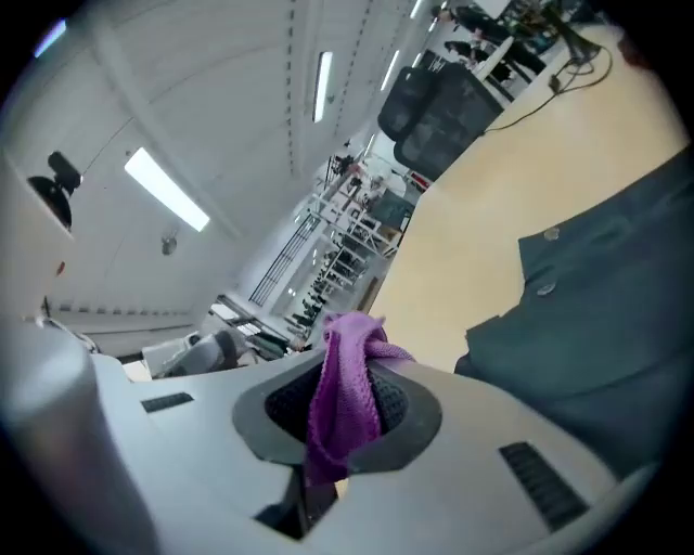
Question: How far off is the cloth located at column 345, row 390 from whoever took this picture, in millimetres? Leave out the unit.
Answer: 79

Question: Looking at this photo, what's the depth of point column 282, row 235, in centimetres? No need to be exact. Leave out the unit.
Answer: 419

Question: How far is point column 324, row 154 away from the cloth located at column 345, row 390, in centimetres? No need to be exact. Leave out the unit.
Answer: 451

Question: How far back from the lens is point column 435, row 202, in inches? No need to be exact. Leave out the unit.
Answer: 21

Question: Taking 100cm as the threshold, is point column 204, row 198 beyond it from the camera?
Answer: yes

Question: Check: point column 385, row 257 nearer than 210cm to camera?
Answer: no

